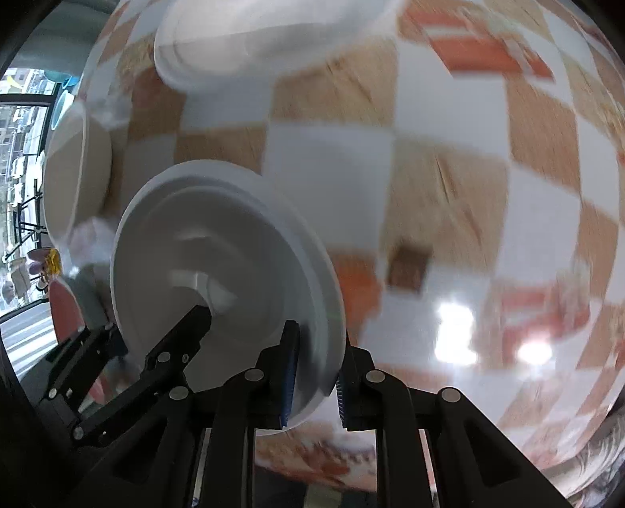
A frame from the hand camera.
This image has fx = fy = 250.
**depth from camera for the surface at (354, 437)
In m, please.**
approx. 0.169m

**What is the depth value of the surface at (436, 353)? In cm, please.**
approx. 14.3cm

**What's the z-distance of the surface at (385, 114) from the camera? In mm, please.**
approx. 124mm

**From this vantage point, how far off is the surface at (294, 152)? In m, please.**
approx. 0.139m

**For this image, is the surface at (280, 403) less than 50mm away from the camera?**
nope

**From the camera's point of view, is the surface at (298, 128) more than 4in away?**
yep

